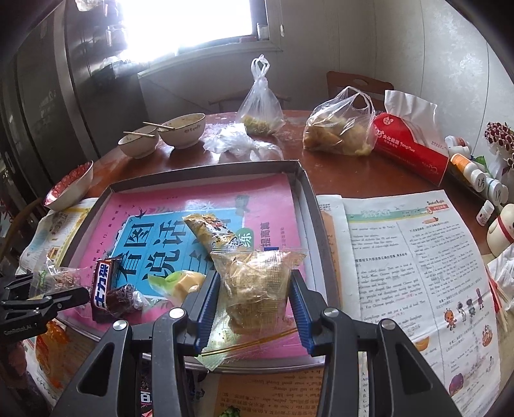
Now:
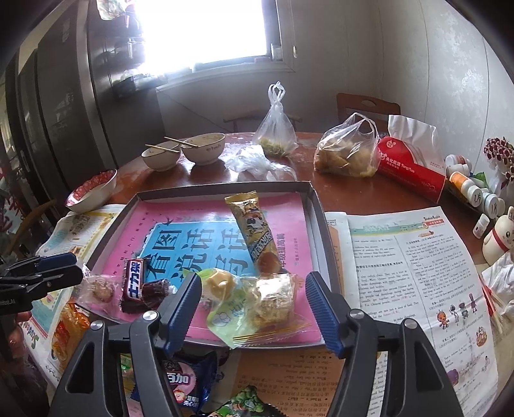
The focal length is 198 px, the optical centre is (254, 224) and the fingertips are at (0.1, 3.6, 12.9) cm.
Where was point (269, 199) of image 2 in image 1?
[252, 181]
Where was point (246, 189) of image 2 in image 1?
[227, 172]
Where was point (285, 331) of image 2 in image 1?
[270, 341]
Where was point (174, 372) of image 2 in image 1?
[147, 391]
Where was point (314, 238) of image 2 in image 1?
[305, 226]
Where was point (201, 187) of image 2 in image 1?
[177, 172]
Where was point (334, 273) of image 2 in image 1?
[329, 268]
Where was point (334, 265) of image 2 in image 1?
[329, 259]
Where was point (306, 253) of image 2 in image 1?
[295, 245]
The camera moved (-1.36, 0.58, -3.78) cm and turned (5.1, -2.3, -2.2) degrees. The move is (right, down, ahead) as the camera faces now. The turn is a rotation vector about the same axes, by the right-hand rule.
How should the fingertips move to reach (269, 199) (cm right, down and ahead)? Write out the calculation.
Same point in image 1: (252, 181)
Lens distortion: small
With the camera's turn undone = (252, 181) rotated by (-5.1, 2.3, 2.2) degrees = (261, 199)
Parallax in x = 261 - 269 = -8 px, too small to triangulate
Depth by eye: about 29.7 cm
Right of the camera: about 2.2 cm
Down from the camera: about -3.9 cm
From the fingertips = (right, down, depth) - fingertips = (2.2, -3.9, 29.7) - (0.1, 3.6, 12.9) = (2.1, -7.5, 16.8) cm
Would the fingertips close on that exact spot? no
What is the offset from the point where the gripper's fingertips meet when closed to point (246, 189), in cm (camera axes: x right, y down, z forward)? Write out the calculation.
Same point in image 1: (227, 172)
Lens distortion: small
With the camera's turn undone = (227, 172) rotated by (-5.1, 2.3, 2.2) degrees = (237, 190)
Parallax in x = 237 - 246 = -9 px, too small to triangulate
Depth by eye: about 30.1 cm
Right of the camera = (x - centre x) * depth / focal length = (246 - 254) * 30.1 / 198 = -1.2 cm
Down from the camera = (y - centre y) * depth / focal length = (189 - 224) * 30.1 / 198 = -5.3 cm
From the fingertips = (right, down, depth) - fingertips = (-1.2, -5.3, 30.1) - (0.1, 3.6, 12.9) = (-1.3, -8.9, 17.2) cm
Would the fingertips close on that exact spot? no
